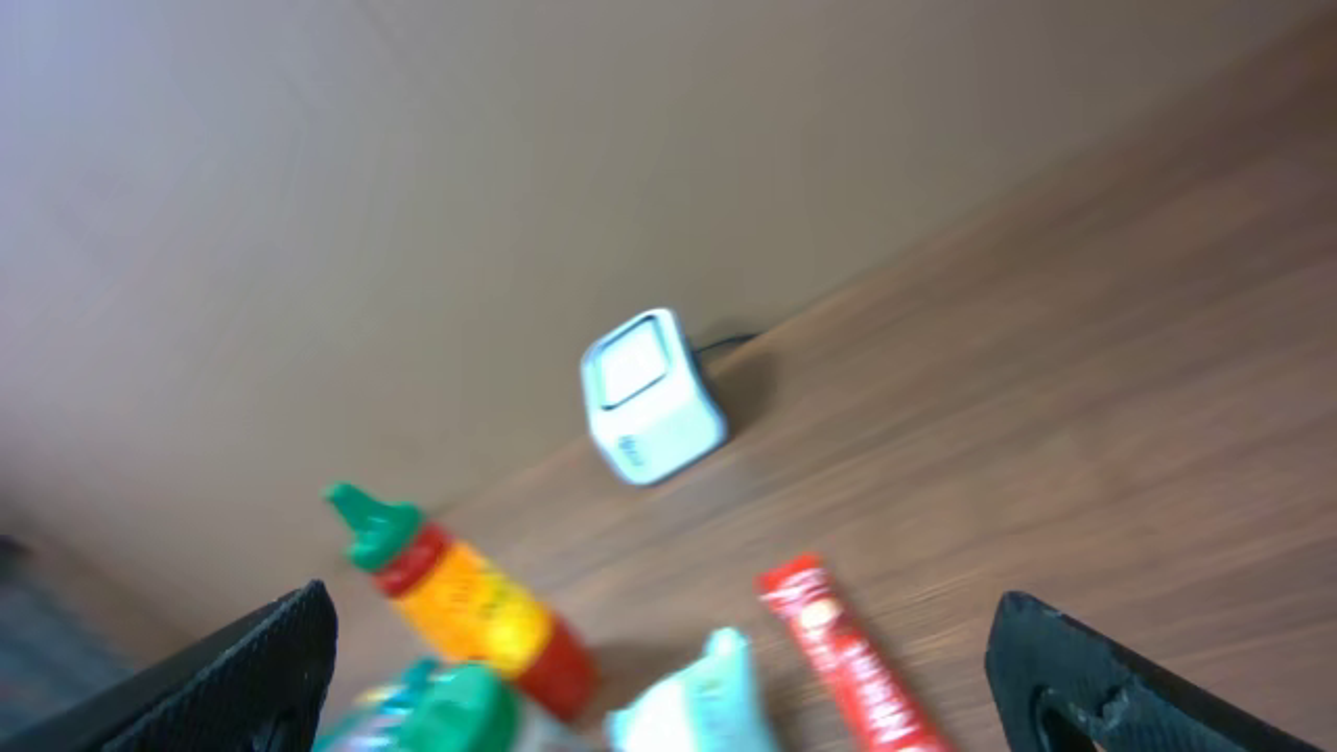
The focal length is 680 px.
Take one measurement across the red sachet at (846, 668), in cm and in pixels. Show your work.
Physical size ≈ 2.5 cm
Edges: (825, 683), (873, 649)
Size in the image = √((873 − 825)² + (683 − 649)²) = 59 px
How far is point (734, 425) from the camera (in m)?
0.530
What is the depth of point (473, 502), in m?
0.746
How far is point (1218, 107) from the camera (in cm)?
45.6
